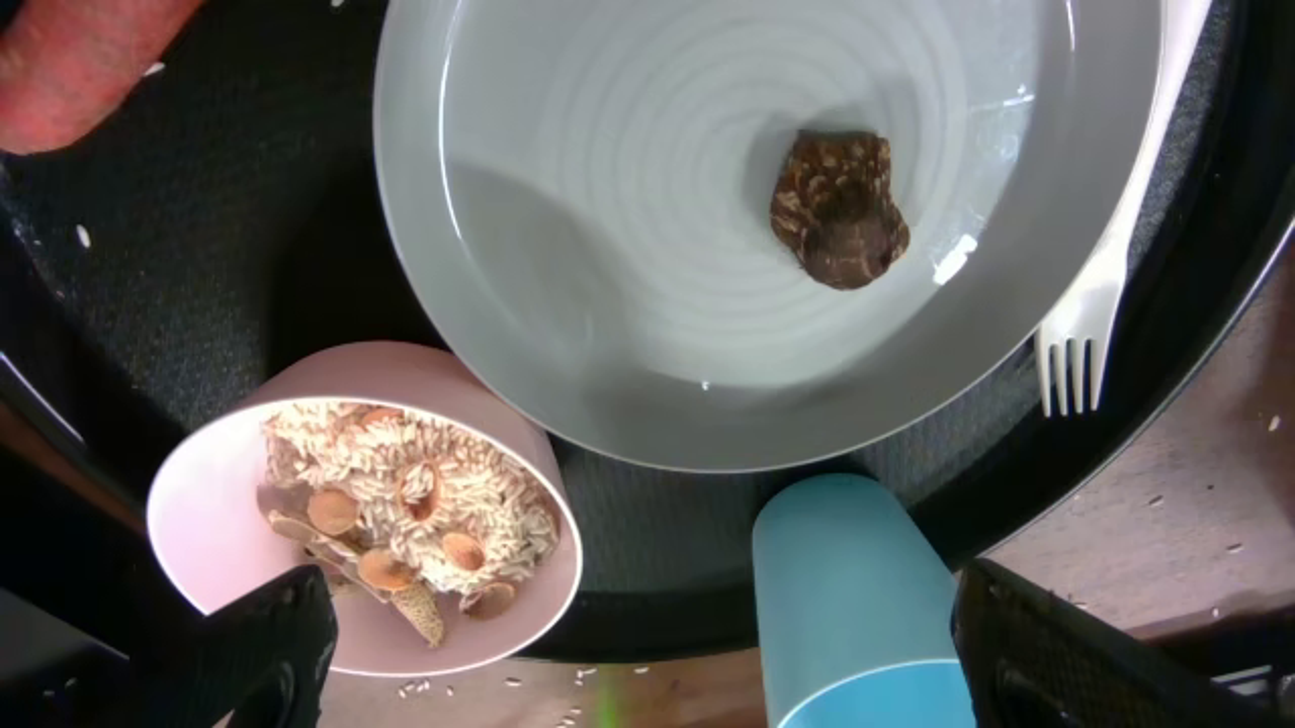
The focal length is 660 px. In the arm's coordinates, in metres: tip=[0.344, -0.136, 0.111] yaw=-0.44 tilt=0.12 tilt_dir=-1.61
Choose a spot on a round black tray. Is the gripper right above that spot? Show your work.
Round black tray: at (223, 284)
Spot straight below the gripper: (629, 272)
Error right in the image ~ -0.116 m
Error up in the image ~ -0.002 m
Image right, in the arm's axes = (cos(yaw), sin(yaw)) = (cos(-0.44), sin(-0.44)) = (0.905, -0.426)
Image up, in the arm's axes = (-sin(yaw), cos(yaw)) = (0.426, 0.905)
Move = error right * image right + error up * image up = -0.116 * (0.905, -0.426) + (-0.002) * (0.426, 0.905) = (-0.106, 0.048) m
Goal = tip + move = (0.344, -0.136) + (-0.106, 0.048) = (0.238, -0.088) m
Length of the move = sqrt((-0.106)**2 + 0.048**2) = 0.116 m
Lined up (within 0.02 m)? 0.116 >= 0.02, so no
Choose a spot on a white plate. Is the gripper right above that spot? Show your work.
White plate: at (668, 241)
Spot straight below the gripper: (629, 272)
Error right in the image ~ 0.011 m
Error up in the image ~ 0.010 m
Image right, in the arm's axes = (cos(yaw), sin(yaw)) = (cos(-0.44), sin(-0.44)) = (0.905, -0.426)
Image up, in the arm's axes = (-sin(yaw), cos(yaw)) = (0.426, 0.905)
Move = error right * image right + error up * image up = 0.011 * (0.905, -0.426) + 0.010 * (0.426, 0.905) = (0.014, 0.004) m
Goal = tip + move = (0.344, -0.136) + (0.014, 0.004) = (0.358, -0.132) m
Length of the move = sqrt(0.014**2 + 0.004**2) = 0.015 m
Lined up (within 0.02 m)? 0.015 < 0.02, so yes
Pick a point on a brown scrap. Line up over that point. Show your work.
Brown scrap: at (838, 203)
Spot straight below the gripper: (629, 272)
Error right in the image ~ 0.051 m
Error up in the image ~ 0.028 m
Image right, in the arm's axes = (cos(yaw), sin(yaw)) = (cos(-0.44), sin(-0.44)) = (0.905, -0.426)
Image up, in the arm's axes = (-sin(yaw), cos(yaw)) = (0.426, 0.905)
Move = error right * image right + error up * image up = 0.051 * (0.905, -0.426) + 0.028 * (0.426, 0.905) = (0.058, 0.004) m
Goal = tip + move = (0.344, -0.136) + (0.058, 0.004) = (0.402, -0.132) m
Length of the move = sqrt(0.058**2 + 0.004**2) = 0.058 m
Lined up to begin with (within 0.02 m)? 0.058 >= 0.02, so no
